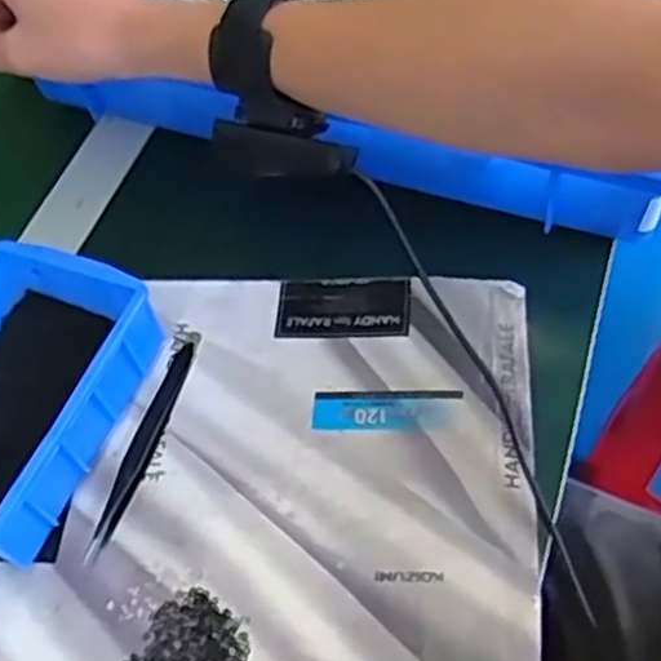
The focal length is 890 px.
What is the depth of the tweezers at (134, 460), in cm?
44.2
